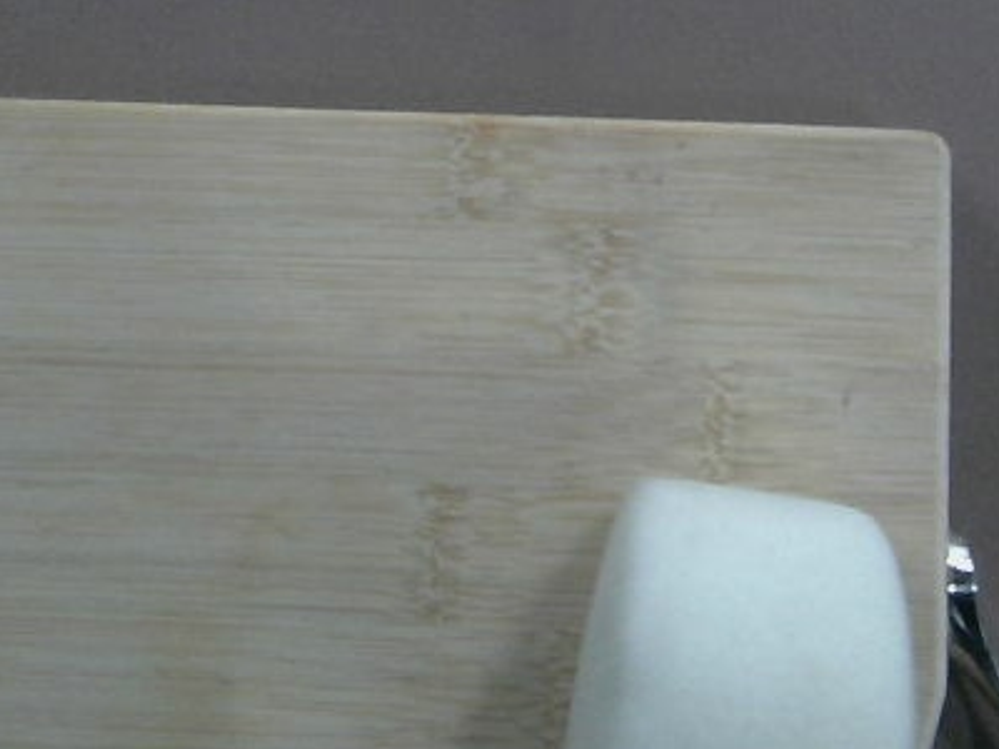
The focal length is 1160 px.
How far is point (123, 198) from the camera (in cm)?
17.2
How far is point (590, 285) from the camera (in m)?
0.168
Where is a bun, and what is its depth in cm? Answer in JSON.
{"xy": [743, 652], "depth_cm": 12.8}
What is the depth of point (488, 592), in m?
0.165
